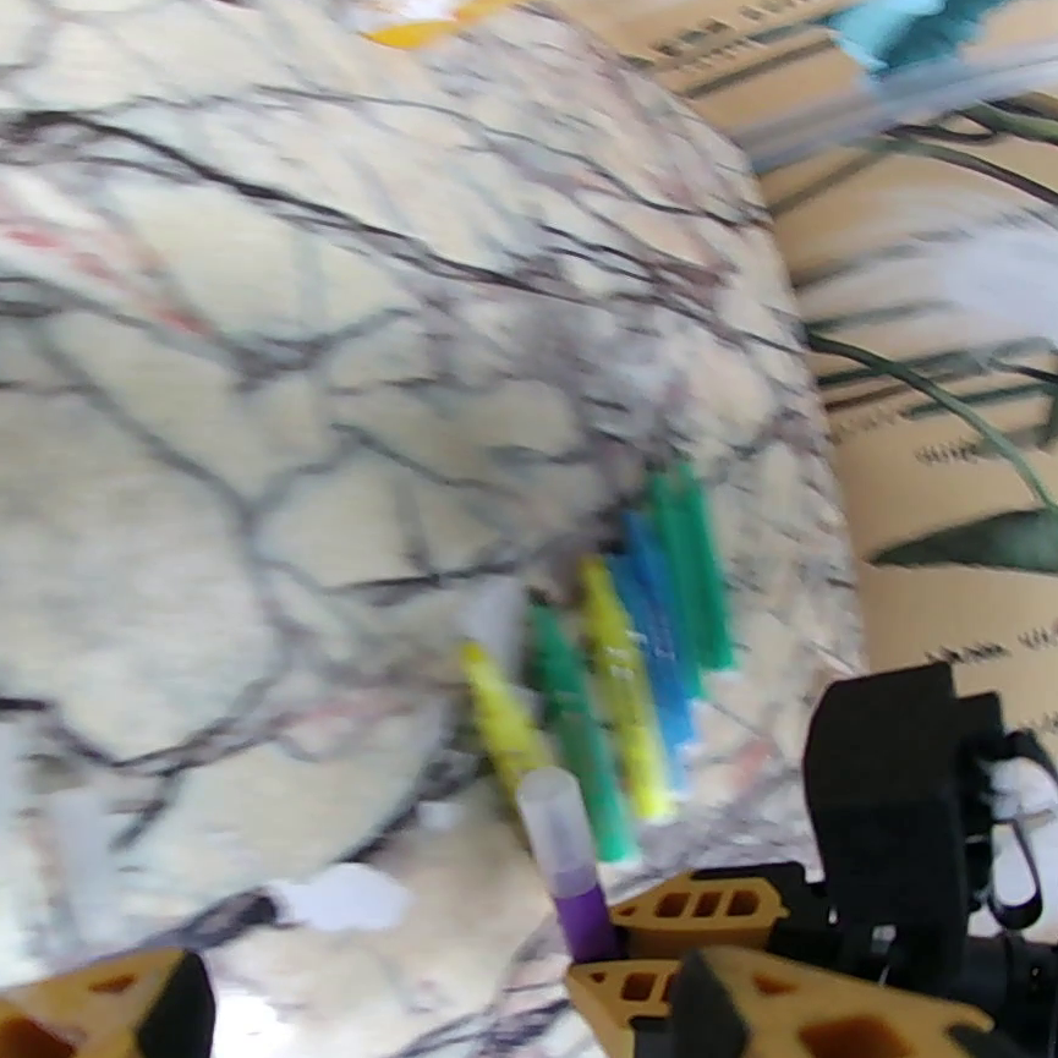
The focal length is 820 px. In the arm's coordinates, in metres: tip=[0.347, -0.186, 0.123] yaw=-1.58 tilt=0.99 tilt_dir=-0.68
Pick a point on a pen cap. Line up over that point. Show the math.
Pen cap: pixel (552, 810)
Where the gripper would land: (67, 868)
Gap right in the image ~ 0.101 m
Gap up in the image ~ 0.016 m
Image right, in the arm's axes = (cos(yaw), sin(yaw)) = (cos(-1.58), sin(-1.58)) = (-0.009, -1.000)
Image up, in the arm's axes = (-sin(yaw), cos(yaw)) = (1.000, -0.009)
Move = gap right * image right + gap up * image up = 0.101 * (-0.009, -1.000) + 0.016 * (1.000, -0.009) = (0.015, -0.101) m
Goal = tip + move = (0.347, -0.186) + (0.015, -0.101) = (0.362, -0.287) m
Distance to move = sqrt(0.015**2 + (-0.101)**2) = 0.102 m
Lined up already (within 0.02 m)? 0.102 >= 0.02, so no
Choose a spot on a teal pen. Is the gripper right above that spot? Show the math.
Teal pen: pixel (716, 650)
Where the gripper would land: (67, 868)
Gap right in the image ~ 0.321 m
Gap up in the image ~ 0.088 m
Image right, in the arm's axes = (cos(yaw), sin(yaw)) = (cos(-1.58), sin(-1.58)) = (-0.009, -1.000)
Image up, in the arm's axes = (-sin(yaw), cos(yaw)) = (1.000, -0.009)
Move = gap right * image right + gap up * image up = 0.321 * (-0.009, -1.000) + 0.088 * (1.000, -0.009) = (0.085, -0.322) m
Goal = tip + move = (0.347, -0.186) + (0.085, -0.322) = (0.432, -0.508) m
Distance to move = sqrt(0.085**2 + (-0.322)**2) = 0.333 m
Lined up (within 0.02 m)? 0.333 >= 0.02, so no
